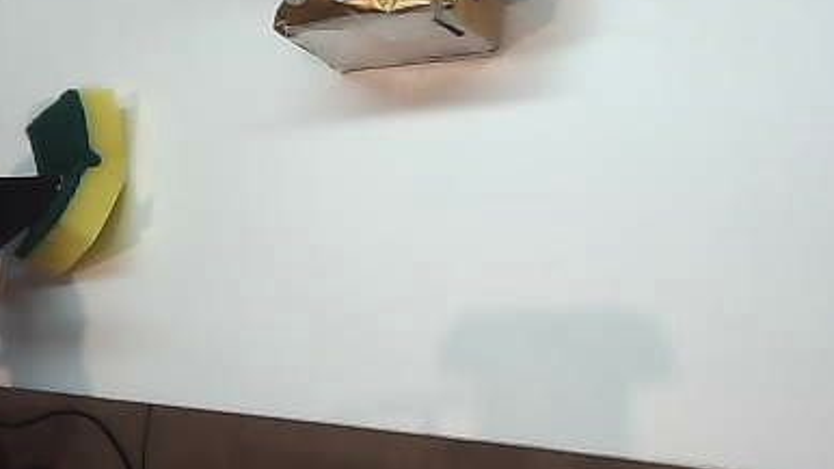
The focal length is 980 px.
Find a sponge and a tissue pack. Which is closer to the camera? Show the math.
Sponge: at (78, 135), depth ~ 60.4 cm
Tissue pack: at (448, 18), depth ~ 42.2 cm
Depths: 42.2 < 60.4
Answer: tissue pack
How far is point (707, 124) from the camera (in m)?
0.387
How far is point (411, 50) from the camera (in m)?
0.465
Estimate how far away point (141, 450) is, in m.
1.726
